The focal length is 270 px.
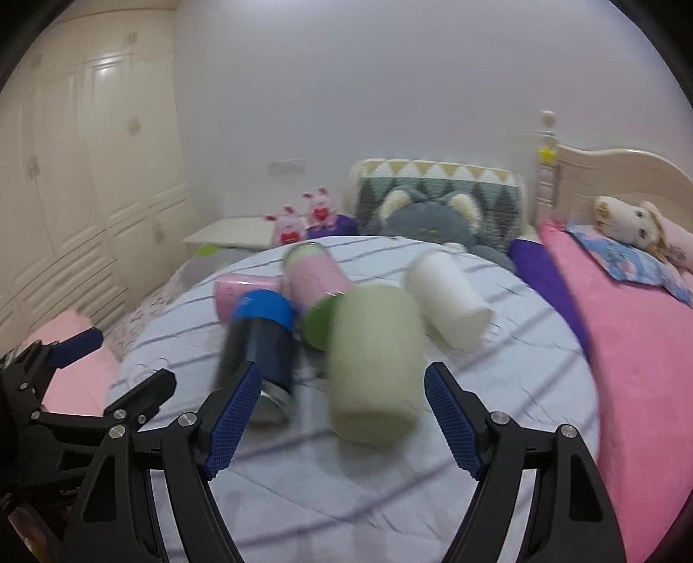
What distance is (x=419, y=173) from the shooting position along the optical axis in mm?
958

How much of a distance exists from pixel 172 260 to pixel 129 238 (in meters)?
0.413

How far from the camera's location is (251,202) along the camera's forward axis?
1.585 meters

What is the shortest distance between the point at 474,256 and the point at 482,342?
0.684 feet

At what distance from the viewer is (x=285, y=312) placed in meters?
0.237

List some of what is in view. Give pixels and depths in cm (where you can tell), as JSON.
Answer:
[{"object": "round striped table", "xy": [520, 390], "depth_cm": 18.6}, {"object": "pink bed", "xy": [641, 347]}, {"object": "white cup", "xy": [451, 299], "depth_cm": 23.0}, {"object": "pale green cup", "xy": [375, 368], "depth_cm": 15.9}, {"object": "blue-capped can", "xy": [260, 342], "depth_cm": 19.1}]

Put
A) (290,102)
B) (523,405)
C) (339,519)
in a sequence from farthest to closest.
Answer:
(290,102) → (523,405) → (339,519)

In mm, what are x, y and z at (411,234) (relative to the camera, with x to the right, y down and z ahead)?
(235, -209, 873)

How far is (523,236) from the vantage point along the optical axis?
81.6 cm

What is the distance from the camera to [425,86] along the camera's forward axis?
2.742ft

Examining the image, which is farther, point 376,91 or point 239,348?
point 376,91

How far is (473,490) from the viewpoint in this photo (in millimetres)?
126

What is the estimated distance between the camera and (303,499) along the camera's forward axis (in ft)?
0.456

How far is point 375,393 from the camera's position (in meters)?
0.148

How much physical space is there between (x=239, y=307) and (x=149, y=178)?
6.163 feet

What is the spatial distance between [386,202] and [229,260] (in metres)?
0.738

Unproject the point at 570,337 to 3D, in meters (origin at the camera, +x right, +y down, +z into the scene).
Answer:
(0.266, 0.047, 0.225)

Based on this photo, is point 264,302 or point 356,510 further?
point 264,302
